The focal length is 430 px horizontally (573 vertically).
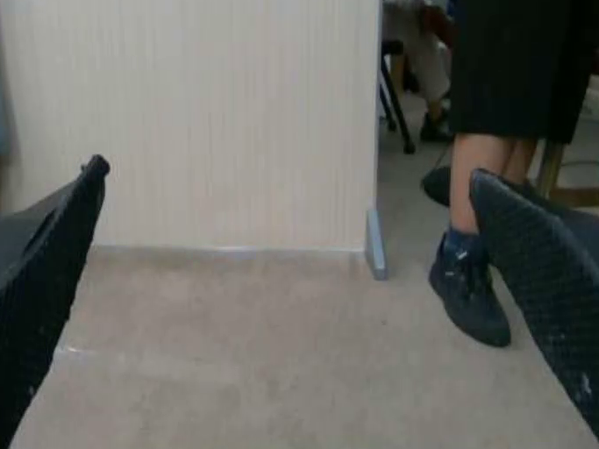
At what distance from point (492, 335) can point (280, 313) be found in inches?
18.22

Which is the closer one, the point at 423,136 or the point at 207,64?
the point at 207,64

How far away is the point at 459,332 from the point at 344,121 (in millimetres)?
493

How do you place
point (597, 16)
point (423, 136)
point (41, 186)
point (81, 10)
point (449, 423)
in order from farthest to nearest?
point (423, 136) → point (41, 186) → point (81, 10) → point (597, 16) → point (449, 423)

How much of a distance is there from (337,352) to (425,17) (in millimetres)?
1502

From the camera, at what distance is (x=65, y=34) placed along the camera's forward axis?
3.695ft

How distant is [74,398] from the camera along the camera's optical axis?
799 millimetres

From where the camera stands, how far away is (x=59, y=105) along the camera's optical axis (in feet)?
3.867

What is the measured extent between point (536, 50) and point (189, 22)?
81.4cm

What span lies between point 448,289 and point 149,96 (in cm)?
87.5

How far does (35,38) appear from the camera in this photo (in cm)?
112.7

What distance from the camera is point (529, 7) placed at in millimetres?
845

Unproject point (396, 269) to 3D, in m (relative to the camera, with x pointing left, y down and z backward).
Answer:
(-0.268, 0.093, -1.236)

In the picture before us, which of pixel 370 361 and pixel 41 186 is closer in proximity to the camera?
pixel 370 361

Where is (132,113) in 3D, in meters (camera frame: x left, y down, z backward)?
(0.480, -0.239, -1.185)

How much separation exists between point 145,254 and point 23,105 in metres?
0.489

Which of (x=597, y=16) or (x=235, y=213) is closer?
(x=597, y=16)

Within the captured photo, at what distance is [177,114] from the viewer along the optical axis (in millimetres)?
1186

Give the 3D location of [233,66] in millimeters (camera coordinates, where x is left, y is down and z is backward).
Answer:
(181, -326, -1152)

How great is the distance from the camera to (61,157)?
121.9 cm

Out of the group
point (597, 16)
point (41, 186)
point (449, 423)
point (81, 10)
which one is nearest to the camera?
point (449, 423)

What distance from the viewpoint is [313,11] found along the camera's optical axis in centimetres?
111.7

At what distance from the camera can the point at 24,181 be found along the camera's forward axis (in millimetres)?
1240
